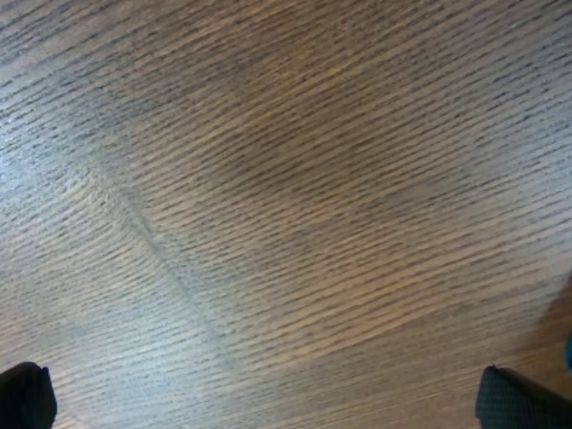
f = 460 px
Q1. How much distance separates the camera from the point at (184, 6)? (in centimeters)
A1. 11.2

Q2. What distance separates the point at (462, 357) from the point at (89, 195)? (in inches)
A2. 5.5

